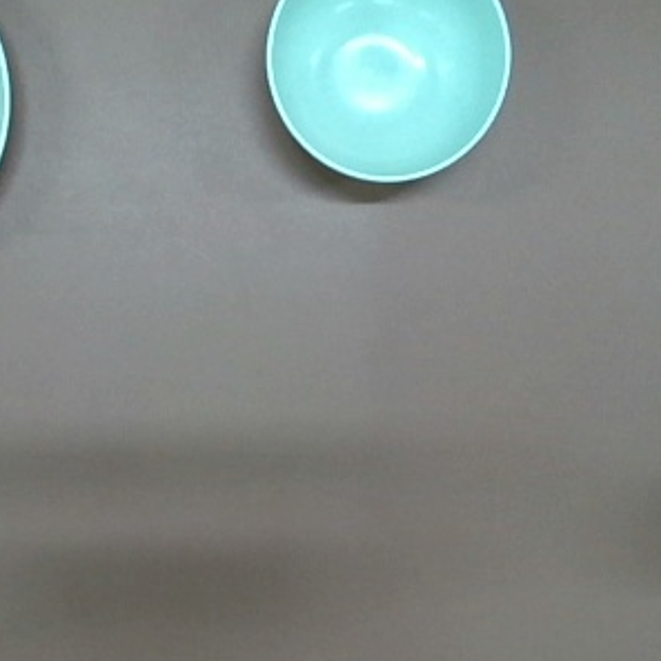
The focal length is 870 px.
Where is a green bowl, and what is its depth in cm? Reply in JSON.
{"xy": [390, 43], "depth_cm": 50.8}
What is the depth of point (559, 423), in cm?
55.7
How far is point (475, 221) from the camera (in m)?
0.54
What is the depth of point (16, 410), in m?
0.54
